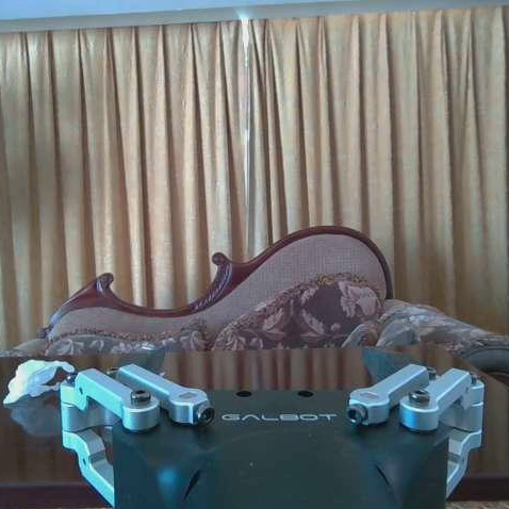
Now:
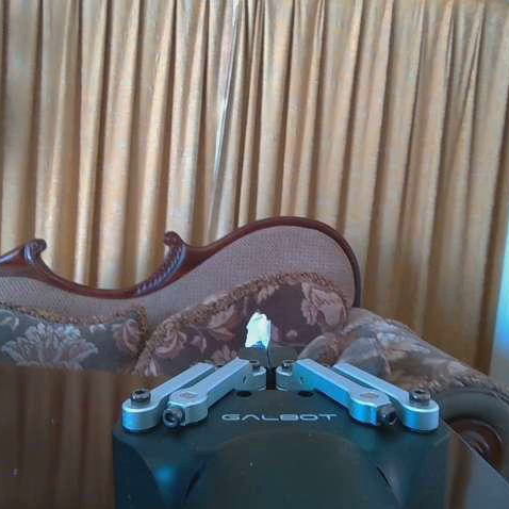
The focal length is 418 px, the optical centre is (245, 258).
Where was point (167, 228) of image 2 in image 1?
[211, 250]
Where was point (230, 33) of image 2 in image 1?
[244, 73]
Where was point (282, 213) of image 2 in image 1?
[311, 224]
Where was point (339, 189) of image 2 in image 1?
[360, 195]
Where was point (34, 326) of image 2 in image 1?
[116, 345]
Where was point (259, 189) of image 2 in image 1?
[287, 205]
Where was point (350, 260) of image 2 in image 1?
[379, 258]
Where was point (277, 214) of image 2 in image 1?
[307, 225]
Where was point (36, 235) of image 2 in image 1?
[98, 271]
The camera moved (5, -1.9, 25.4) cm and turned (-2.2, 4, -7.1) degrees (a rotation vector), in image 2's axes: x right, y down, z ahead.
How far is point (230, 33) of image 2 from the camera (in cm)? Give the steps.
Match in image 1: (244, 73)
Lens distortion: small
With the camera's turn undone = (244, 73) rotated by (2.2, -4, 7.1) degrees = (239, 53)
Parallax in y = 53 - 33 = 20 px
Pixels from centre = 53 - 258 = -205 px
Depth = (focal length * move down - pixels from centre * move ahead) / parallax = (418 * (-1.9) - (-205) * 25.4) / 20 = (-794.2 - (-5207)) / 20 = 4412.8 / 20 = 220.6 cm
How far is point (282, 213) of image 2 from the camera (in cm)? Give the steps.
Match in image 1: (311, 224)
Lens distortion: small
With the camera's turn undone = (311, 224) rotated by (2.2, -4, 7.1) degrees = (286, 215)
Parallax in x = 286 - 282 = 4 px, too small to triangulate
Depth by eye ~ 232.5 cm
